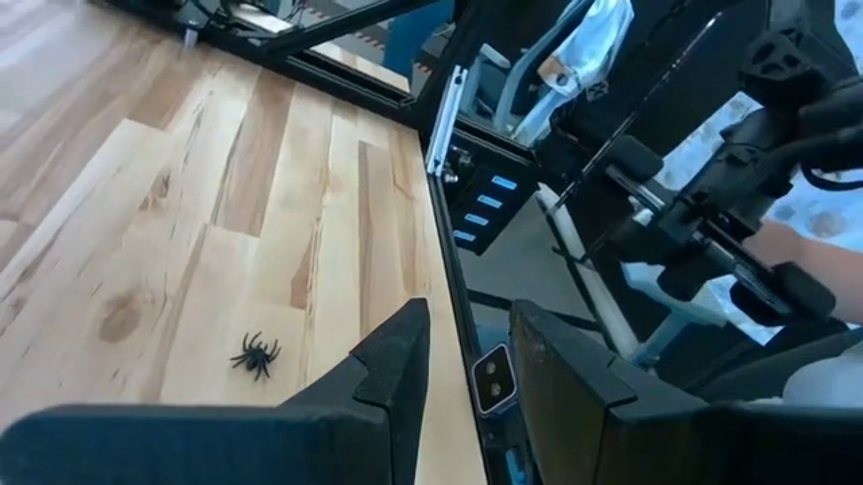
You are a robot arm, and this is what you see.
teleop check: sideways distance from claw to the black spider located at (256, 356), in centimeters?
13.0 centimeters to the left
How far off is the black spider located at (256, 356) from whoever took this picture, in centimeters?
Approx. 29.2 centimeters
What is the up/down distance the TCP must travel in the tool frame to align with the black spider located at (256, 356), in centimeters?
11.4 centimeters down
